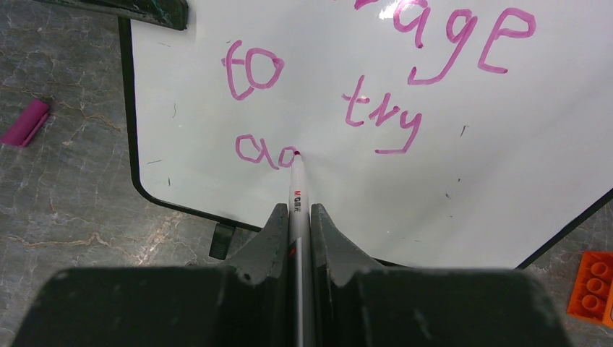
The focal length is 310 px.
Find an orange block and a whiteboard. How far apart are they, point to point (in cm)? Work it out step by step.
Orange block: at (590, 305), depth ≈ 27.4 cm
Whiteboard: at (454, 176), depth ≈ 19.2 cm
Difference across the image ≈ 19.8 cm
Depth difference = 27.4 - 19.2 = 8.2 cm
Total distance = √(difference across the image² + depth difference²) = √(19.8² + 8.2²) = 21.4 cm
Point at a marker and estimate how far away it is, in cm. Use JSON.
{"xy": [298, 259], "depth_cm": 10.5}
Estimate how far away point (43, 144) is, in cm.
25.0
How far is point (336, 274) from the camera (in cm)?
7.1
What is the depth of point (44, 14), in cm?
27.1
